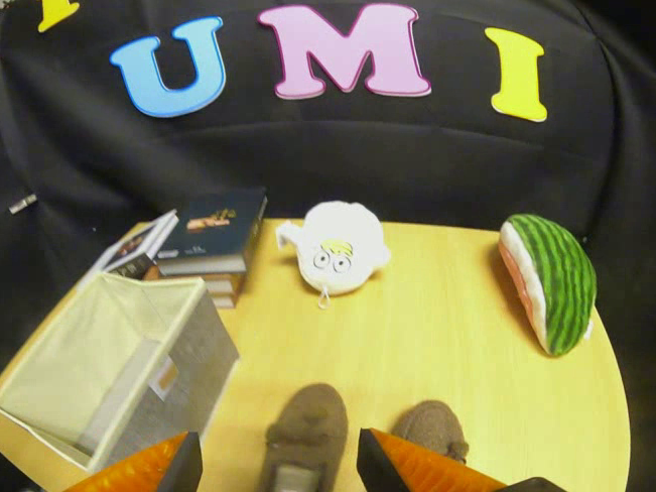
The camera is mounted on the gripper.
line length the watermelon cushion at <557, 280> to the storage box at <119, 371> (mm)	685
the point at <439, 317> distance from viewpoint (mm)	496
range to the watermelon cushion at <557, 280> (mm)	403
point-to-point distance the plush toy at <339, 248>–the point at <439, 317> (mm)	204
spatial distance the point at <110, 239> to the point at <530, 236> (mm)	1186
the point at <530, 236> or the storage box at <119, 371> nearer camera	storage box at <119, 371>
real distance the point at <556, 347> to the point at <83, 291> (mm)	696
